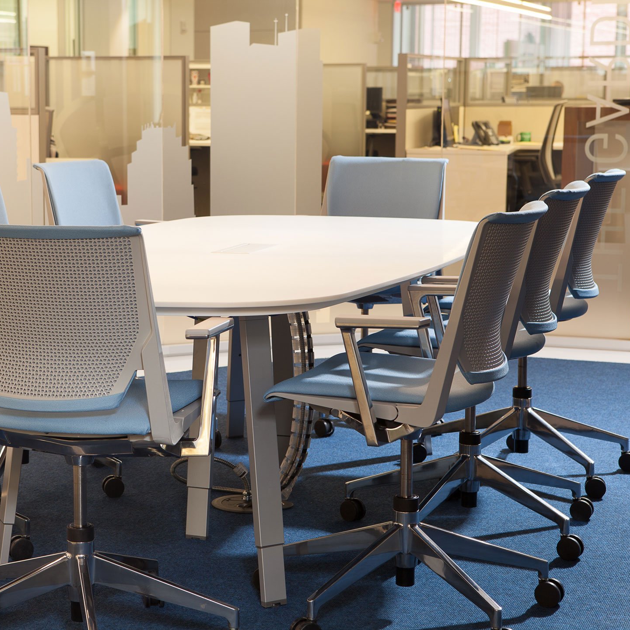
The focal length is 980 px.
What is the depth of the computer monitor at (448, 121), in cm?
596.9
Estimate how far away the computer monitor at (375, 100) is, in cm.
596.9
